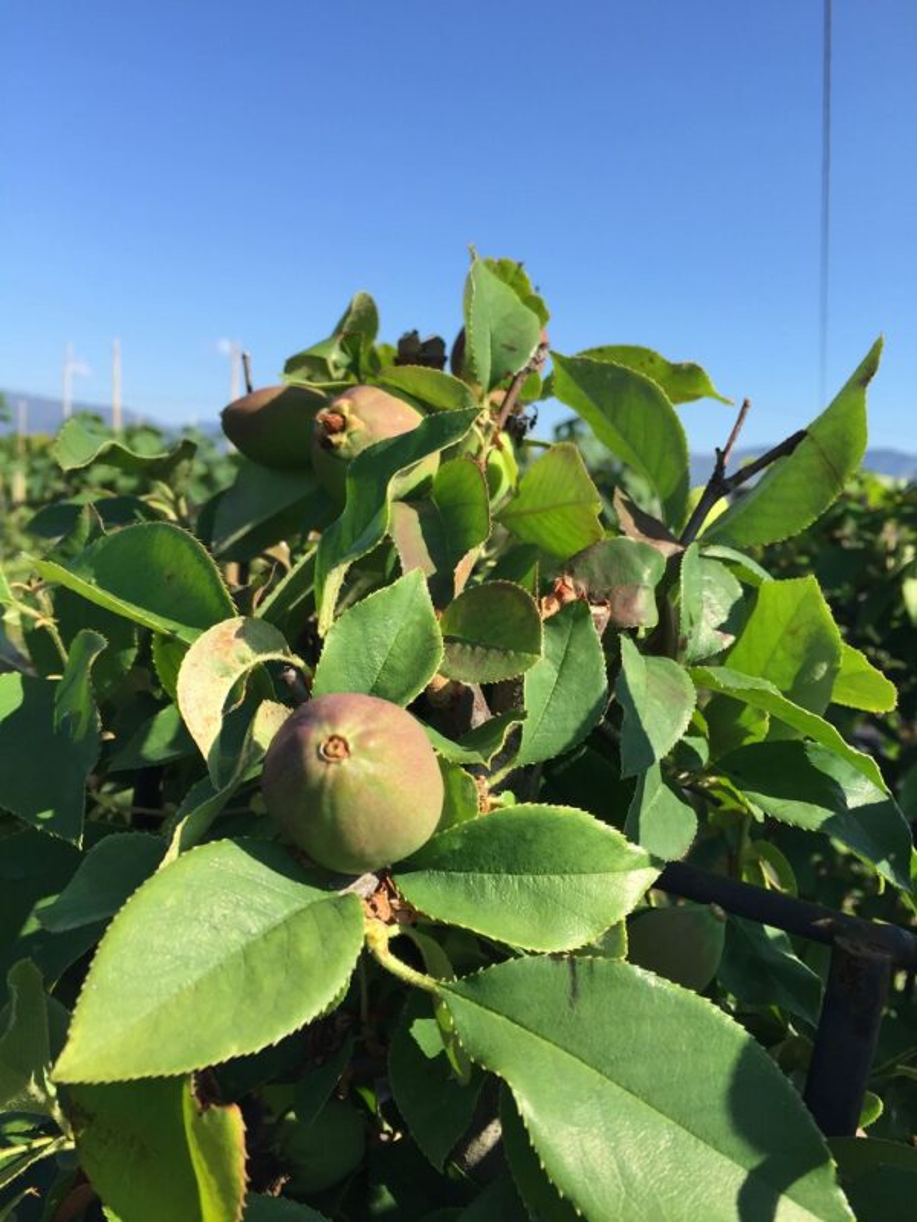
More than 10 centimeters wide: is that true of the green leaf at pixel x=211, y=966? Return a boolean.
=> False
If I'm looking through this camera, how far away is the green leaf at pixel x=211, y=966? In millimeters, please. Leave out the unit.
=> 300
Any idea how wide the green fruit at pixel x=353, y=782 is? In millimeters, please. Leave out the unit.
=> 40
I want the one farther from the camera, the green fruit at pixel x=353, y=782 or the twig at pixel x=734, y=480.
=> twig
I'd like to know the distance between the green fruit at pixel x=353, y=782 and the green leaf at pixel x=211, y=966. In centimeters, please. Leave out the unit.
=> 4.8
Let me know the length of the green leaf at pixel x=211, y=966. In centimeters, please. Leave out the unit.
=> 7.0
